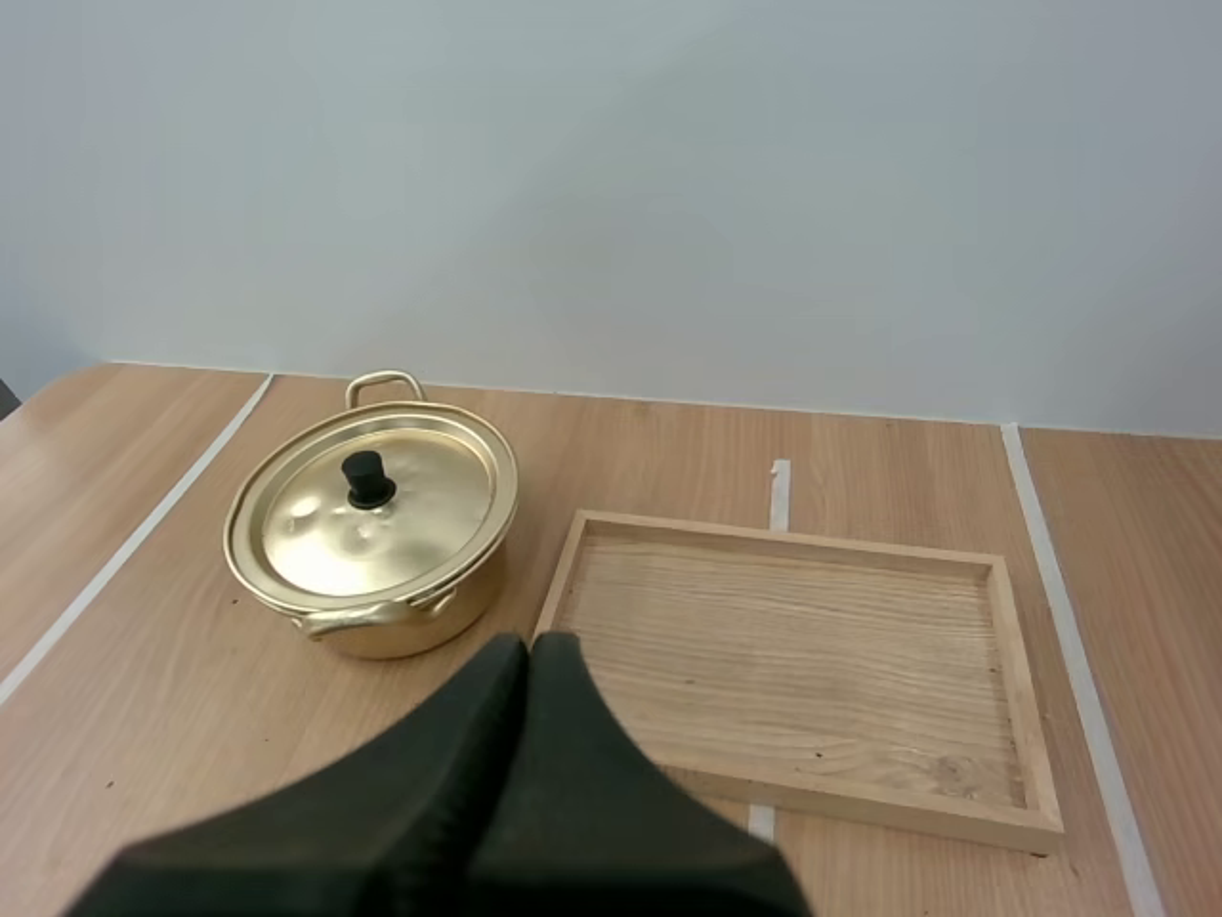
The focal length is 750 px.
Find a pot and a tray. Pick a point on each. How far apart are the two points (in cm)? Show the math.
Pot: pixel (371, 526), depth ≈ 41.6 cm
Tray: pixel (800, 671), depth ≈ 40.6 cm
Gap in the image plane ≈ 25.1 cm
Depth gap = 41.6 - 40.6 = 1.0 cm
Distance = sqrt(gap in the image plane^2 + depth gap^2) = sqrt(25.1^2 + 1.0^2) = 25.1 cm
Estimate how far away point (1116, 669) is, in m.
0.401
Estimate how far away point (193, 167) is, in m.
0.537
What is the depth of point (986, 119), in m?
0.415
